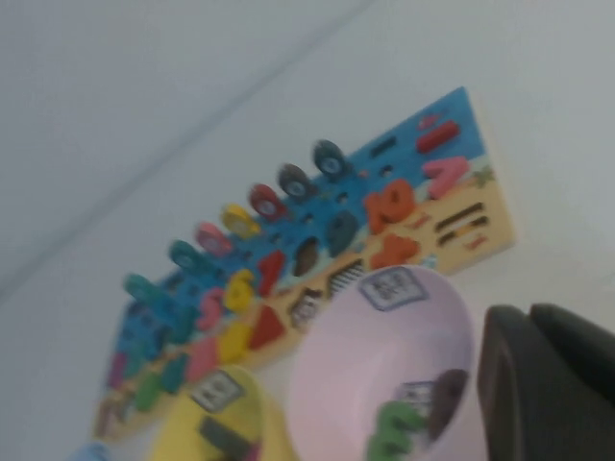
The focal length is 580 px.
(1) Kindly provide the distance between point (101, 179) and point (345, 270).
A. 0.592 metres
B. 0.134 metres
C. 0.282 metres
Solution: A
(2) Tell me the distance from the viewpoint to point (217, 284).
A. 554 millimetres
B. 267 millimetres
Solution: A
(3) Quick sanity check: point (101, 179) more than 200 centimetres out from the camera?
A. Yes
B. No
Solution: B
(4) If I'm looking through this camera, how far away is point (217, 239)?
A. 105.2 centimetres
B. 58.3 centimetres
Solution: B
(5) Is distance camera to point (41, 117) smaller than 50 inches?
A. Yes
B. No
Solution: A
